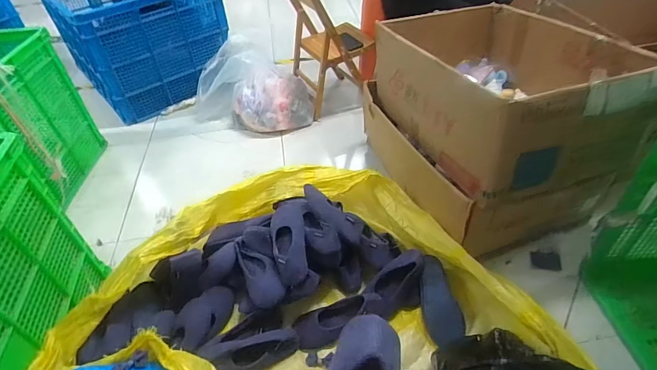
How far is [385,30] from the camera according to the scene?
125.1 centimetres

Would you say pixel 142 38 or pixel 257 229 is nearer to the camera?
pixel 257 229

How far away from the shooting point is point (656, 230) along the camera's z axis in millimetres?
1022

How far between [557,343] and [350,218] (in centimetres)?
58.3

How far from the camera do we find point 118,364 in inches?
32.59

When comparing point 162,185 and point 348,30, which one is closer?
point 162,185

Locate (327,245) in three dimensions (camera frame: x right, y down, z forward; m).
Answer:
(-0.002, 0.165, 1.070)

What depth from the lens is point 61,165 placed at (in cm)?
146.6

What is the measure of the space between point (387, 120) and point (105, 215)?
1.13 m

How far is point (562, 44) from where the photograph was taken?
3.854 feet

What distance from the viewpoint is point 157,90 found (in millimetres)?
1947

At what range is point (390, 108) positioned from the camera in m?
1.35

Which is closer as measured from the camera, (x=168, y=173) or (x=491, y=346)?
(x=491, y=346)

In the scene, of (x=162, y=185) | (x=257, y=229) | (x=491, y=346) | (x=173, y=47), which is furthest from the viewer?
(x=173, y=47)

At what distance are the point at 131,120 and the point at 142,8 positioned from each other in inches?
20.91

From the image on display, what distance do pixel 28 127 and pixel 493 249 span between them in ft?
5.21

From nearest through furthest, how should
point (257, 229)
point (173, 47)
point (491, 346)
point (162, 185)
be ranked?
point (491, 346)
point (257, 229)
point (162, 185)
point (173, 47)

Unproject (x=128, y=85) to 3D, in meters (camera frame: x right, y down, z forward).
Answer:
(-0.956, -0.473, 1.868)

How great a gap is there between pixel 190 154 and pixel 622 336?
1674 mm

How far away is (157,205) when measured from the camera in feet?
5.40

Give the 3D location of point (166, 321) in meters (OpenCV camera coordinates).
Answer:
(-0.415, 0.351, 1.006)

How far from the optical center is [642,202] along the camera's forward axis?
37.01 inches

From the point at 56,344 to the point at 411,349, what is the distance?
2.863 feet
